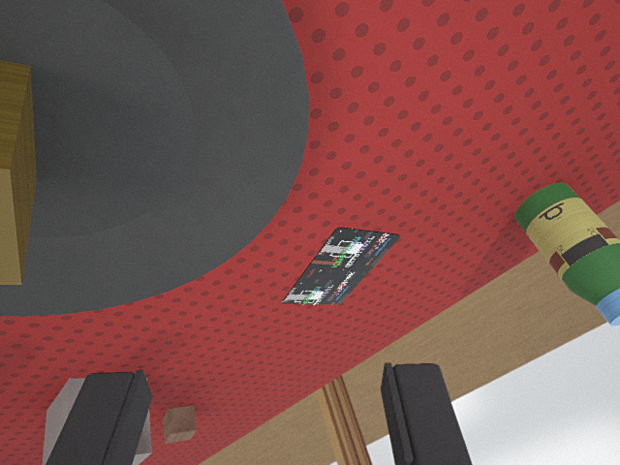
distance camera the bottle @ column 575, row 245

I'd say 27.4cm.

Give the depth of the card @ column 340, row 266 relative to the camera.

Its depth is about 30.1cm.

From where the camera sits, does the plate @ column 151, row 141 lie nearer than the cube @ column 179, row 423?

Yes.

How far are the cube @ column 179, row 423 and the plate @ column 151, row 141 from each other?

Straight line: 31.9cm.

Is the spot at column 332, row 333 more in the foreground than the spot at column 180, row 15?

No.

Please report how much more distance separates the camera from the spot at column 526, row 166 than from the spot at column 343, row 83.

8.7cm farther.

Let me know the depth of the spot at column 281, row 143.

Approximately 18.1cm.

Find the depth of the spot at column 504, row 120.

Somewhere near 23.5cm.

